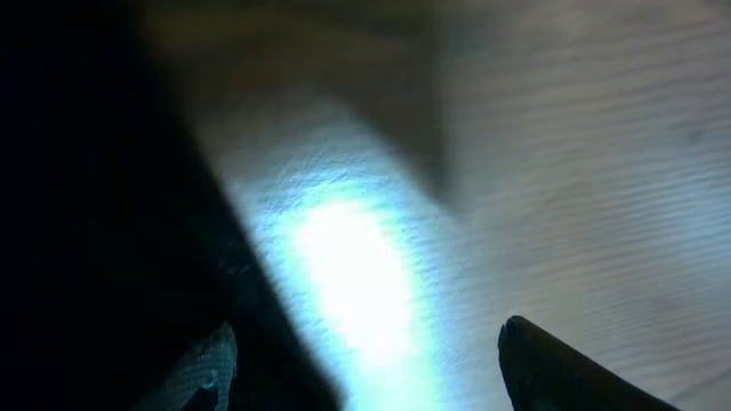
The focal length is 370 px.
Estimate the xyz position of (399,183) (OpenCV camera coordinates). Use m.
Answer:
(0.009, -0.007, 0.109)

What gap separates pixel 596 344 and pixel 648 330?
27mm

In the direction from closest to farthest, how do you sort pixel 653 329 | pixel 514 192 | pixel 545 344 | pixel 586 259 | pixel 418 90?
pixel 545 344, pixel 418 90, pixel 514 192, pixel 586 259, pixel 653 329

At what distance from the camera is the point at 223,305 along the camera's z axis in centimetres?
11.7

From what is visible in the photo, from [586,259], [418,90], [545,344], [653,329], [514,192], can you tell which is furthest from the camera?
[653,329]

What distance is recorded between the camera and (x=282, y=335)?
0.416 feet

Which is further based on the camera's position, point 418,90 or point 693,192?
point 693,192

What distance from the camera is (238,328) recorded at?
122 millimetres

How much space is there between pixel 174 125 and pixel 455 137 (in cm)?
7.4

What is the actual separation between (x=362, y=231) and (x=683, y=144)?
0.370 ft

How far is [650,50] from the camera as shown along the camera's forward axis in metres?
0.106

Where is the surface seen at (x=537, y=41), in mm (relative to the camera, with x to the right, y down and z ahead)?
(45, -44, 98)

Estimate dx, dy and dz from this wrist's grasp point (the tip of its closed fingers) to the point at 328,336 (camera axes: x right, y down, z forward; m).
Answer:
(-0.013, 0.012, 0.036)

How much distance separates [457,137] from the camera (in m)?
0.106

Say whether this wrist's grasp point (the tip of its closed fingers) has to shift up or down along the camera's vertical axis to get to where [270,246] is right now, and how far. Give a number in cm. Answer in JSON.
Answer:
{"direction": "up", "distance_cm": 2.2}

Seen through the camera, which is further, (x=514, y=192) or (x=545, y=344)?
(x=514, y=192)

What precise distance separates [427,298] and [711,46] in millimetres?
116

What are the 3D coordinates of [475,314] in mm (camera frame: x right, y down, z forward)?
(41, 42, 142)

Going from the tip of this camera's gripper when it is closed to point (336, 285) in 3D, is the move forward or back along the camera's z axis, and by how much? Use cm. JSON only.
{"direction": "forward", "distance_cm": 2.7}

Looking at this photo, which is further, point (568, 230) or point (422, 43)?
point (568, 230)

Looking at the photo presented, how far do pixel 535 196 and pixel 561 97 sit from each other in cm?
3.2

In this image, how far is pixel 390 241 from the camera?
11.8 cm

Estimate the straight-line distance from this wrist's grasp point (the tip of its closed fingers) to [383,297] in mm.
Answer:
33

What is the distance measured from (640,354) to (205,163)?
212 mm

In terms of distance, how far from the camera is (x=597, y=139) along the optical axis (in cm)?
11.6

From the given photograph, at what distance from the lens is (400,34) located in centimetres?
9.0

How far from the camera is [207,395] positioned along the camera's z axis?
0.082m
